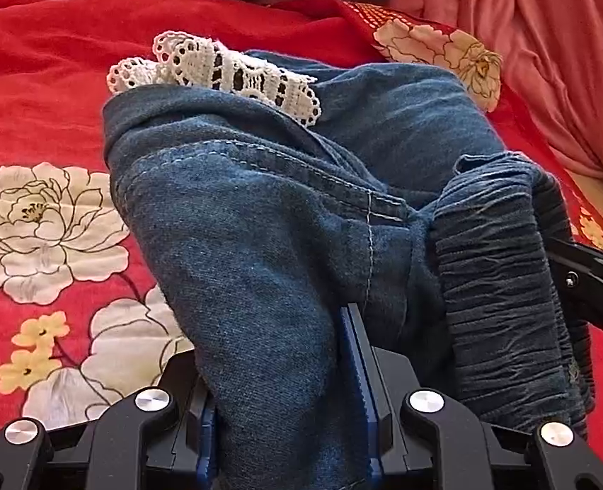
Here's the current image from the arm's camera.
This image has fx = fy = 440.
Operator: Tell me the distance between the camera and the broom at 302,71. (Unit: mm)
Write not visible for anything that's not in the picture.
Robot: not visible
Operator: Range to the surface at 13,250? (Unit: mm)
Robot: About 205 millimeters.
Operator: Give the pixel coordinates of the pants. Write not visible for anything that's not in the picture.
Robot: 289,258
